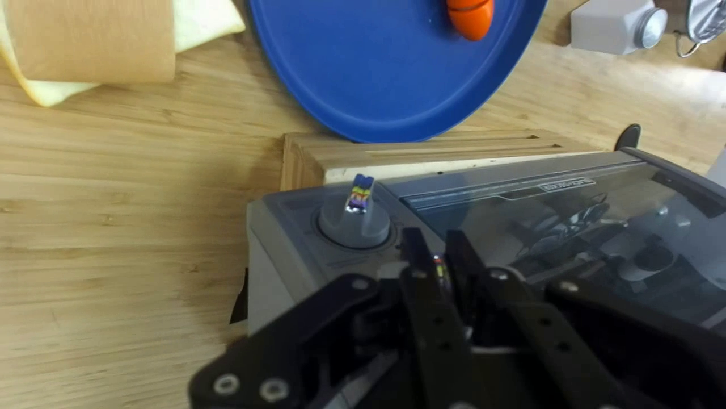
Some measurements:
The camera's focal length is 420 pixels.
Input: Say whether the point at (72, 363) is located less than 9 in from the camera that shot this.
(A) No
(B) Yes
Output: (A) No
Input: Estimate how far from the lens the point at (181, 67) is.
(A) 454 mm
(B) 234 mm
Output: (B) 234 mm
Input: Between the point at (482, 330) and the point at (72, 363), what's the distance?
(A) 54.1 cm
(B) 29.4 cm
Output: (B) 29.4 cm
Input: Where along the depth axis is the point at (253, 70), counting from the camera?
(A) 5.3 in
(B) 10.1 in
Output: (B) 10.1 in
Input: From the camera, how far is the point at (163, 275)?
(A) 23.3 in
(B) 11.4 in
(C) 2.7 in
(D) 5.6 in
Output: (B) 11.4 in
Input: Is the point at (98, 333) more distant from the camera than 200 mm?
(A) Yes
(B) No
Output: (A) Yes
